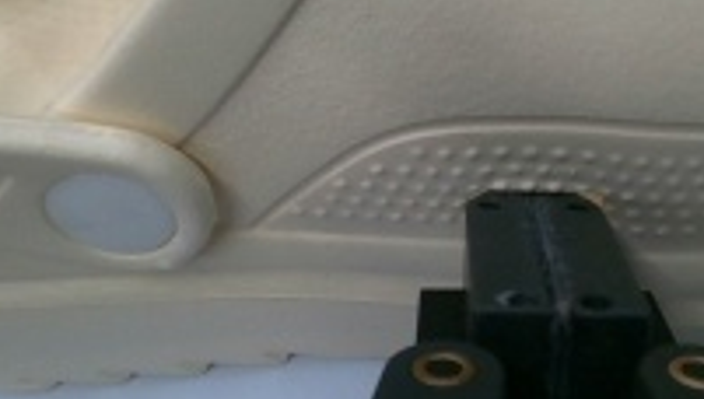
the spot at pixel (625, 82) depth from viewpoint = 3.4 inches.
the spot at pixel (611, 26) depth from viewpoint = 3.4 inches.
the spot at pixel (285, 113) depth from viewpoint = 3.8 inches.
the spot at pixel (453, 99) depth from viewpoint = 3.6 inches.
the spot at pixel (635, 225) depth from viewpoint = 4.3 inches.
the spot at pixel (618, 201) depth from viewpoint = 4.1 inches.
